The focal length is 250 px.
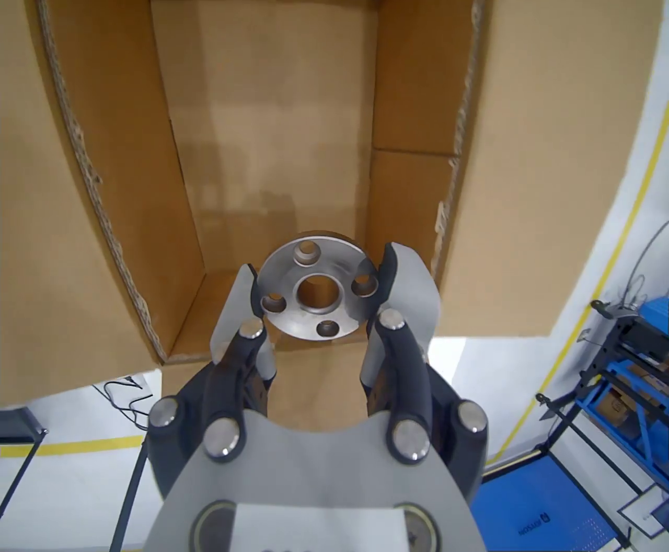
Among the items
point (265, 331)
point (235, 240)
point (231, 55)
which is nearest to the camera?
point (265, 331)

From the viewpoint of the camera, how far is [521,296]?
20.9cm

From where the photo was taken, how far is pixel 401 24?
0.199 meters

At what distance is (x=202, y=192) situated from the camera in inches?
11.21

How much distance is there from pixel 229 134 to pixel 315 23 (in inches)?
5.43

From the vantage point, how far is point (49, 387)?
0.165 m

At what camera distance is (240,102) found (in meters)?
0.250

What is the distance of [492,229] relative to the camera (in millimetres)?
184

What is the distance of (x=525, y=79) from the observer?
139 millimetres

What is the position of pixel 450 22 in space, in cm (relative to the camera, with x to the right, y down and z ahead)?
(8.6, -16.4, 15.0)

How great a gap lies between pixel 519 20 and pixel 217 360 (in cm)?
23.5

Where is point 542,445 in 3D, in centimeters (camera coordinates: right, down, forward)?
(242.9, 193.2, 247.8)

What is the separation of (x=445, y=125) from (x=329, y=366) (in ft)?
0.702

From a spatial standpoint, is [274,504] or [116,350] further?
[116,350]

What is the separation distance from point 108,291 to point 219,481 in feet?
0.508

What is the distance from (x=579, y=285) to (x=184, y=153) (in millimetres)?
2313

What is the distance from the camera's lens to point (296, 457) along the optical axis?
54mm

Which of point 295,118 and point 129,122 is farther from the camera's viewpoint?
point 295,118

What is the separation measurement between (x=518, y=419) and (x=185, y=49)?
3.127 meters

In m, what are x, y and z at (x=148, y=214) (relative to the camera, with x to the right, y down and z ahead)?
(-0.133, -0.042, 0.188)

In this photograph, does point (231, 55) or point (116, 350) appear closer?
point (116, 350)

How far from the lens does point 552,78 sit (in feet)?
0.451

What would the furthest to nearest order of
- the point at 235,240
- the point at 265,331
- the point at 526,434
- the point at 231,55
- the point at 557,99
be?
the point at 526,434 → the point at 235,240 → the point at 231,55 → the point at 557,99 → the point at 265,331
